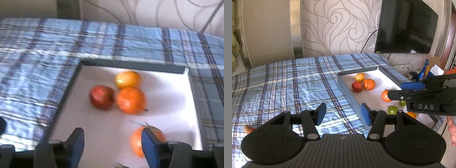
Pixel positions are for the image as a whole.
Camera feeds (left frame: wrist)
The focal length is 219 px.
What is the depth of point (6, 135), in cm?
26.6
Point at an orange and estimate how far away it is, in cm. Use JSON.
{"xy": [130, 100], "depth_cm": 28.0}
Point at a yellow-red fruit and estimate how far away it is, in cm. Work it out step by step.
Pixel: (127, 79)
Edges: (114, 80), (140, 79)
Size in pixels = sqrt((140 - 114)**2 + (80 - 79)**2) = 26 px
True size ~ 3.8 cm
Depth = focal length * true size / size in pixels = 219 * 3.8 / 26 = 32.0 cm
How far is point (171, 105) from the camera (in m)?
0.305
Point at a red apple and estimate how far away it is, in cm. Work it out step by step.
Pixel: (101, 96)
Edges: (89, 97), (114, 97)
Size in pixels = 114 - 89 = 25 px
True size ~ 3.4 cm
Depth = focal length * true size / size in pixels = 219 * 3.4 / 25 = 29.8 cm
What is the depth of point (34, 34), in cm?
47.9
